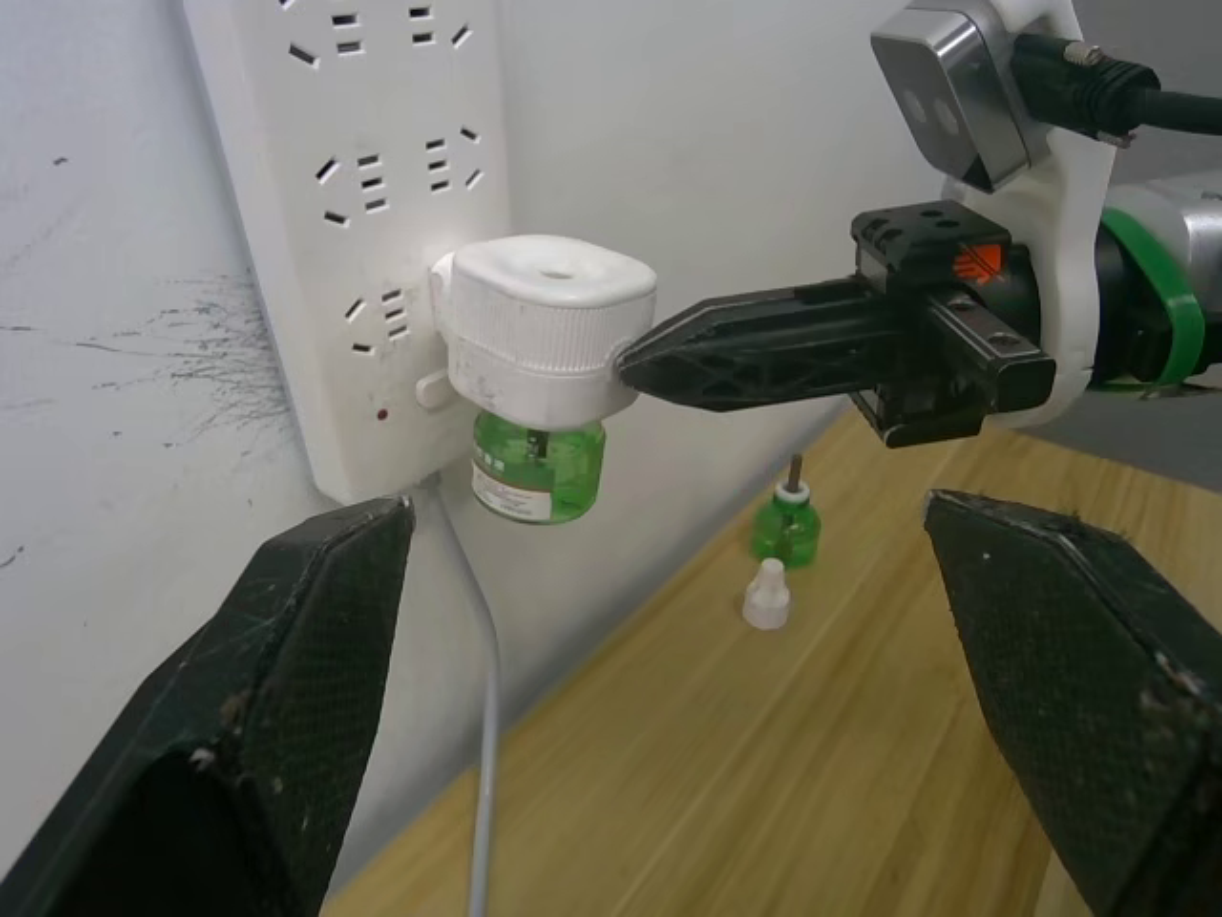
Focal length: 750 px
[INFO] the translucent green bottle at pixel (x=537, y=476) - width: 38 mm.
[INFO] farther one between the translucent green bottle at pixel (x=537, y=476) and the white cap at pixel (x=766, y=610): The white cap.
